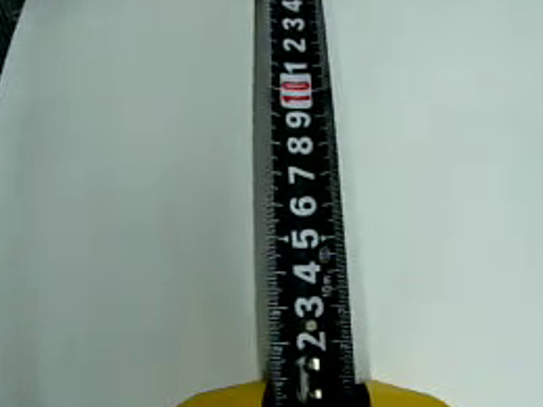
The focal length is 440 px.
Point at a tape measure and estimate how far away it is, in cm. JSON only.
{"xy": [308, 320], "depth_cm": 11.3}
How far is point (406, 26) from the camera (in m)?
0.171
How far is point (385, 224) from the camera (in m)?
0.144
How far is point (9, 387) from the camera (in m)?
0.120
